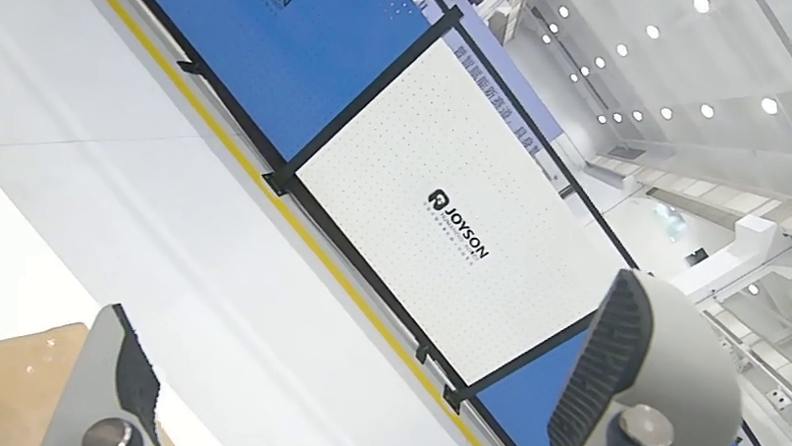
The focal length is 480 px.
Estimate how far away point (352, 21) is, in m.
2.06
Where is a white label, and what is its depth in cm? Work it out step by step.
Location: (429, 185)
Edges: (368, 105), (551, 334)
Size in pixels = √((551 − 368)² + (334 − 105)²) = 293 px
Actual size ≈ 139.5 cm
Depth = focal length × actual size ÷ size in pixels = 480 × 139.5 ÷ 293 = 228.5 cm
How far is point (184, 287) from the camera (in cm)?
147.6
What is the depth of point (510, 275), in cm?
226.8
